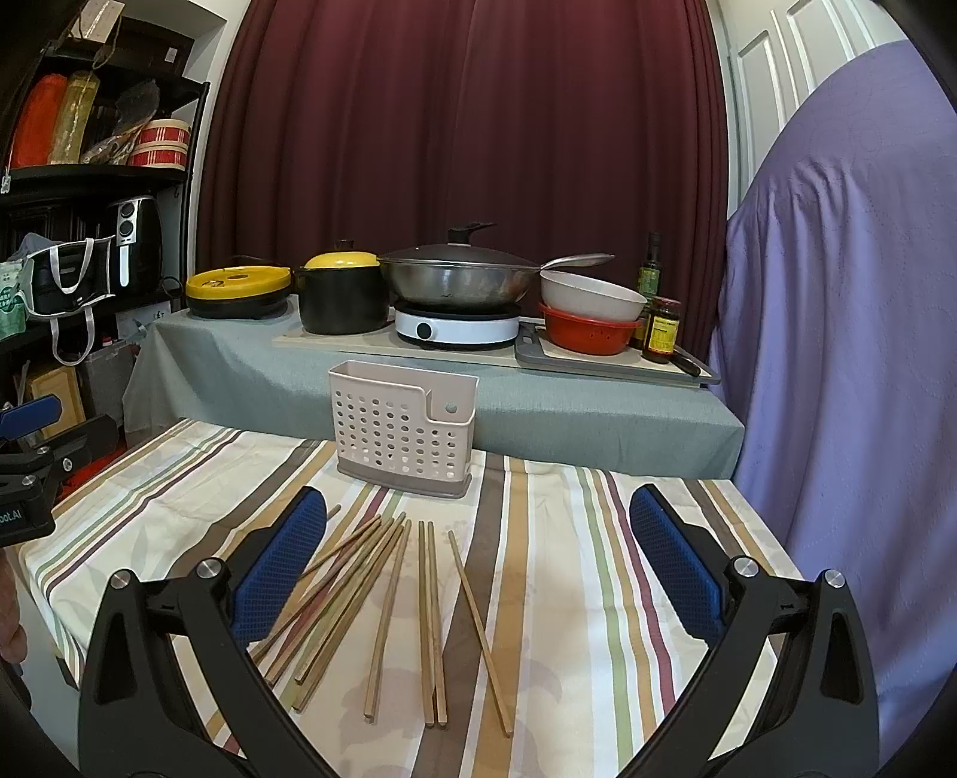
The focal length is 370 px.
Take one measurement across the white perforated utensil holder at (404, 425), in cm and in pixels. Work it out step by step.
Physical size: about 15.8 cm
Edge pixels: (391, 487), (407, 368)
Size in the image = sqrt((407 - 391)^2 + (487 - 368)^2) = 120 px
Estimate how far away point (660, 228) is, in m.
0.910
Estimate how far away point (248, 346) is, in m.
0.651
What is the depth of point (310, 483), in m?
0.446
